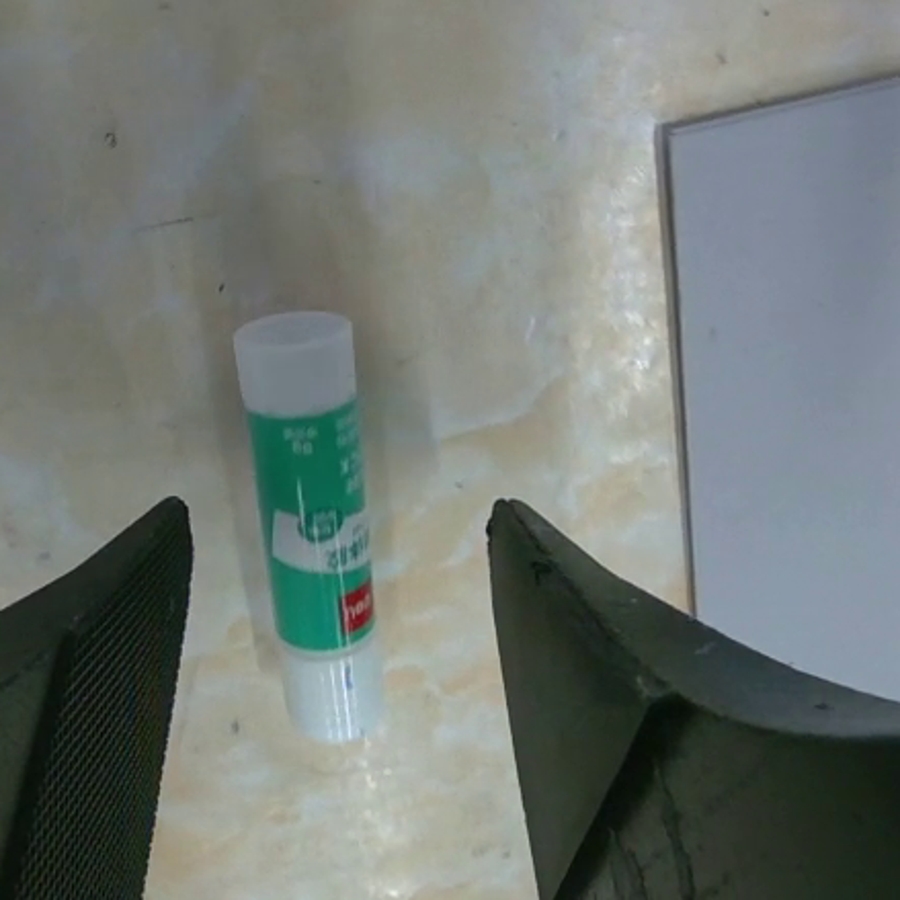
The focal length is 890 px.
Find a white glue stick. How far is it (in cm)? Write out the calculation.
Position in the image: (292, 347)
Edge pixels: (264, 532), (368, 522)
Size in the image = √((368 - 264)² + (532 - 522)²) = 104 px
Real size ≈ 1.8 cm
Depth = focal length × real size / size in the image = 890 × 1.8 / 104 = 15.4 cm
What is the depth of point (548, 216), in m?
0.153
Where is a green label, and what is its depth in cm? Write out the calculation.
Position in the image: (304, 445)
Edge pixels: (265, 535), (367, 522)
Size in the image = √((367 - 265)² + (535 - 522)²) = 103 px
Real size ≈ 1.8 cm
Depth = focal length × real size / size in the image = 890 × 1.8 / 103 = 15.6 cm
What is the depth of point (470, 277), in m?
0.156
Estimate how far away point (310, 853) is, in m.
0.210
